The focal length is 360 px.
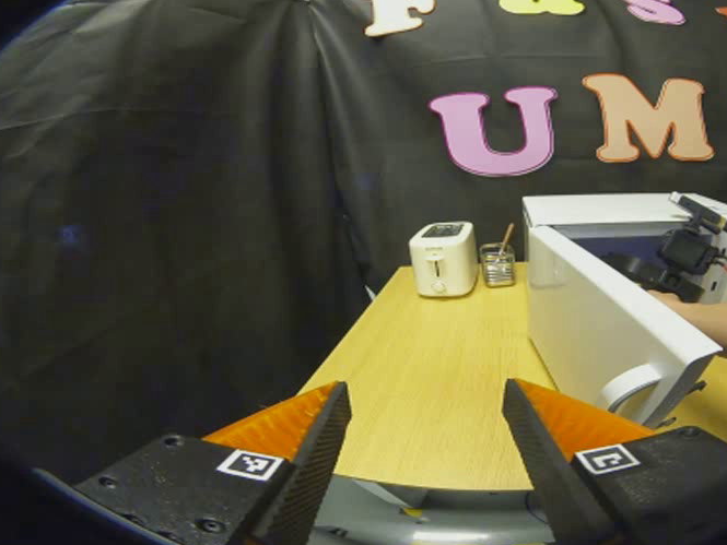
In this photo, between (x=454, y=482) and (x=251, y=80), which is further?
(x=251, y=80)

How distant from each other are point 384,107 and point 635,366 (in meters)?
0.861

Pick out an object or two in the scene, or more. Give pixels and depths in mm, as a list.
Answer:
- pale wooden tabletop (433,371): 546 mm

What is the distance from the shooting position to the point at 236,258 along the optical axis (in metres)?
0.733

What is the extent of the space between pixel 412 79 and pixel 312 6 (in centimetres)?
44.4

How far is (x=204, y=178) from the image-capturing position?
2.147 feet

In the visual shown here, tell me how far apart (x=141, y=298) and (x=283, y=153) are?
1.656 feet

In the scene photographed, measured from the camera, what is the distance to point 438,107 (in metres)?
0.770

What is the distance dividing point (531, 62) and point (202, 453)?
0.948 meters

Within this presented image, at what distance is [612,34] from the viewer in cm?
49.9

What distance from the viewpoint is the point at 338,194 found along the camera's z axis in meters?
0.968

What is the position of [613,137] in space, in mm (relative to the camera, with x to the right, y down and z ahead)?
(600, -381, 632)

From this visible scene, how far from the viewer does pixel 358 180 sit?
3.046ft

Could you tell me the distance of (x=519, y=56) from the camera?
63.3cm

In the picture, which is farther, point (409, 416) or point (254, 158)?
point (254, 158)

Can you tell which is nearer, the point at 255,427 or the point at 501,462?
the point at 255,427

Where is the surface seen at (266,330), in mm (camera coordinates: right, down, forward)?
(-234, 155, 799)

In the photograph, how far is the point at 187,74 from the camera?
0.565 metres
